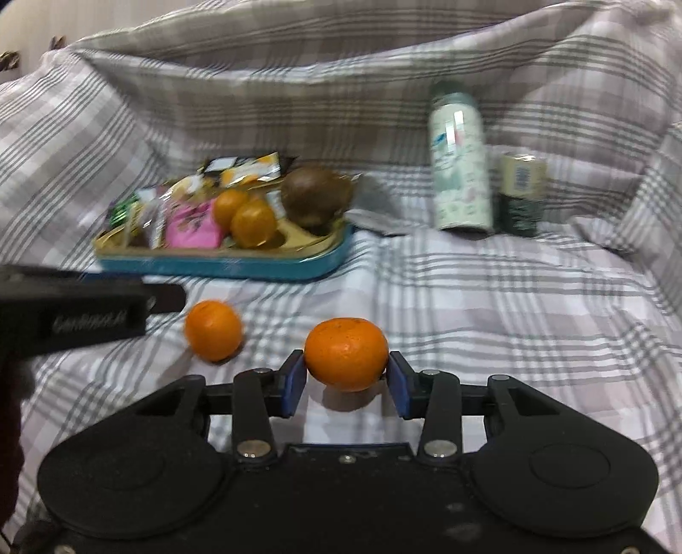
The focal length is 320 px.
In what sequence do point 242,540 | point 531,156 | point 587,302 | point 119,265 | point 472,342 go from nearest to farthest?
point 242,540 < point 472,342 < point 587,302 < point 119,265 < point 531,156

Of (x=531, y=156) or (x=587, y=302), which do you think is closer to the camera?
(x=587, y=302)

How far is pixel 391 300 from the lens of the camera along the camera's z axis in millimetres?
244

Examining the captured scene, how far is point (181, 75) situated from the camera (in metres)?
0.32

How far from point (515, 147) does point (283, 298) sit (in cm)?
33.3

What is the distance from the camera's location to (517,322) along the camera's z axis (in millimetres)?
221

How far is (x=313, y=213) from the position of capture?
0.29 meters

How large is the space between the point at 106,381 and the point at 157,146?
0.40 meters

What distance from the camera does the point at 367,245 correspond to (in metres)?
0.29

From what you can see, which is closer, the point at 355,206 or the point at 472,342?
the point at 472,342

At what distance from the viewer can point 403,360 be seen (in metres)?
0.13

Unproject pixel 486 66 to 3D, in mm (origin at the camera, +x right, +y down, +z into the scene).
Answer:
(164, -258, 293)

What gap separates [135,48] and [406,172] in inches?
18.66

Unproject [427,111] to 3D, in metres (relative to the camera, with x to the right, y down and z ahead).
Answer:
(0.101, -0.220, 0.363)

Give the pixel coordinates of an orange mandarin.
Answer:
(346, 354)

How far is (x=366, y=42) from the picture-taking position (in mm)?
325

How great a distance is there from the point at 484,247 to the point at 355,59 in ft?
0.88

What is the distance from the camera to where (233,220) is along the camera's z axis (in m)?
0.25

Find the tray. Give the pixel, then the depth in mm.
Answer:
(222,264), 262 mm
